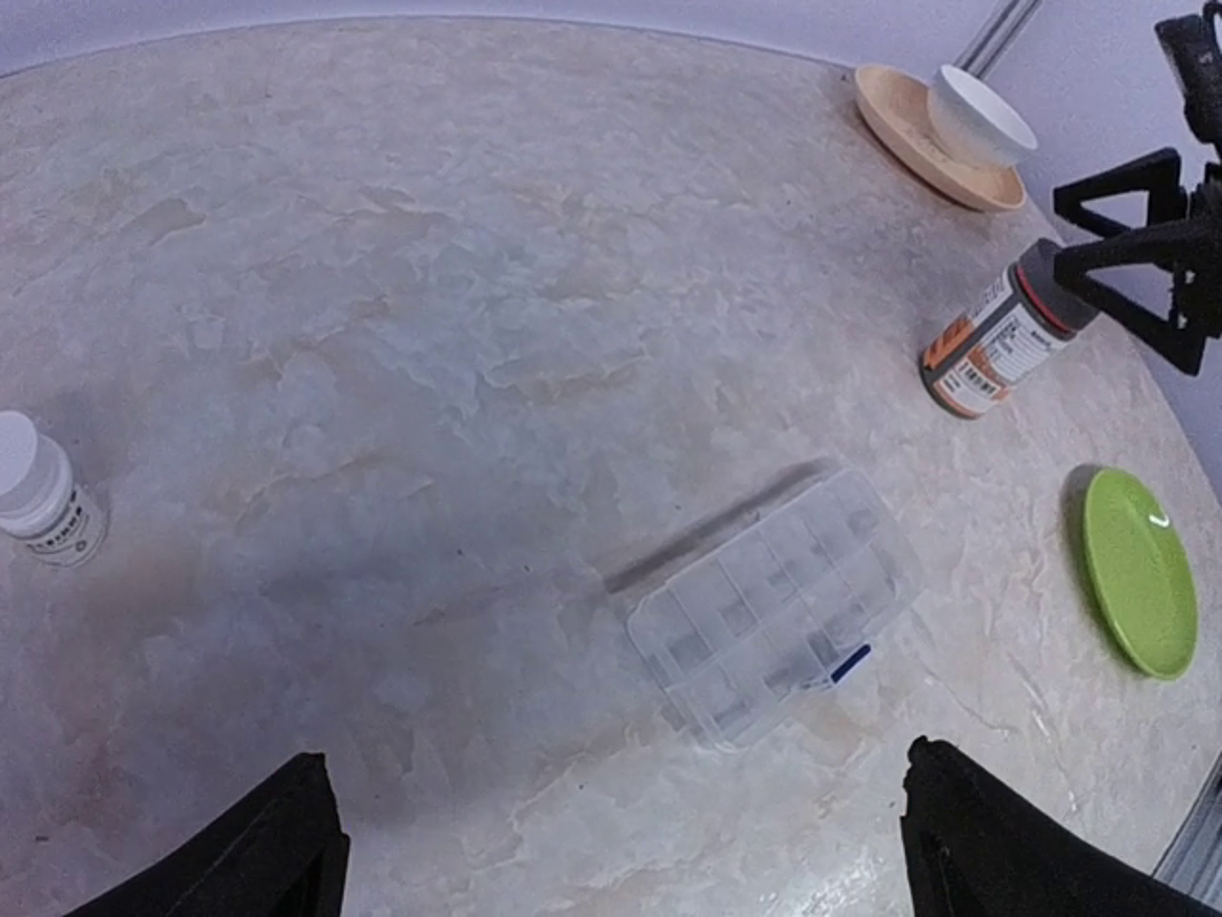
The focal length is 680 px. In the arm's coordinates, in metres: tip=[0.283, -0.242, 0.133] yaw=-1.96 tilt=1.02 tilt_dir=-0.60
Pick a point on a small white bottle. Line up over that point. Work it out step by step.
Small white bottle: pixel (35, 488)
Going straight down, the gripper lands at: (494, 803)
Error right in the picture ≈ -0.152 m
Error up in the picture ≈ 0.065 m
Picture right, in the arm's axes = (cos(yaw), sin(yaw)) = (cos(-1.96), sin(-1.96)) = (-0.379, -0.925)
Picture up, in the arm's axes = (-sin(yaw), cos(yaw)) = (0.925, -0.379)
Move = error right * picture right + error up * picture up = -0.152 * (-0.379, -0.925) + 0.065 * (0.925, -0.379) = (0.118, 0.116) m
Target = tip + move = (0.283, -0.242) + (0.118, 0.116) = (0.401, -0.126) m
Distance to move = sqrt(0.118^2 + 0.116^2) = 0.165 m
Already lined up (within 0.02 m)? 0.165 >= 0.02, so no
